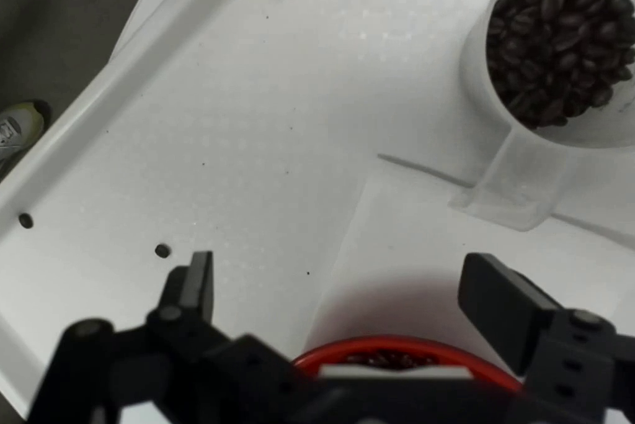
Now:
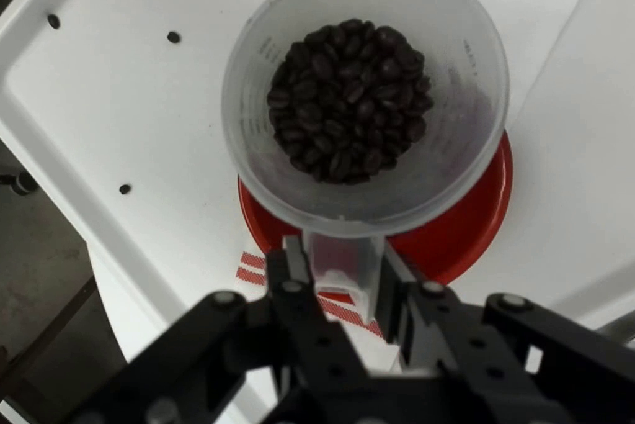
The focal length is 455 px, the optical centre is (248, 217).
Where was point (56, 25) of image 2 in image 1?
[28, 225]
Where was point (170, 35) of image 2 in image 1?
[159, 249]
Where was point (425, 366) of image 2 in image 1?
on the gripper
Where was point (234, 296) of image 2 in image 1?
on the gripper
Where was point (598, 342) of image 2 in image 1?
on the gripper
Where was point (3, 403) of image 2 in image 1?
out of view
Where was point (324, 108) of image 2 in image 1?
moved
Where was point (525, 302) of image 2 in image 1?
on the gripper
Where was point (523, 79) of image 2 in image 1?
hidden
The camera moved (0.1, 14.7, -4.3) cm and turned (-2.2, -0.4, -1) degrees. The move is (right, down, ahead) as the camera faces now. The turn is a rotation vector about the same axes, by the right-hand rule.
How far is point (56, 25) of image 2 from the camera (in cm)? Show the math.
In image 1: (28, 225)
Lens distortion: small
Corrected for the turn = (28, 225) rotated by (2.2, 0.4, 1) degrees = (32, 204)
Shift in y = 204 - 25 = 179 px
Pixels from centre = 204 - 217 = -13 px
Depth = (focal length * move down - pixels from centre * move ahead) / shift = (455 * 14.7 - (-13) * (-4.3)) / 179 = (6688.5 - 55.9) / 179 = 6632.6 / 179 = 37.1 cm
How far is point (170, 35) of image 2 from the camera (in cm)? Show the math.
In image 1: (159, 249)
Lens distortion: small
Corrected for the turn = (159, 249) rotated by (2.2, 0.4, 1) degrees = (162, 230)
Shift in y = 230 - 35 = 195 px
Pixels from centre = 230 - 217 = 13 px
Depth = (focal length * move down - pixels from centre * move ahead) / shift = (455 * 14.7 - 13 * (-4.3)) / 195 = (6688.5 - (-55.9)) / 195 = 6744.4 / 195 = 34.6 cm
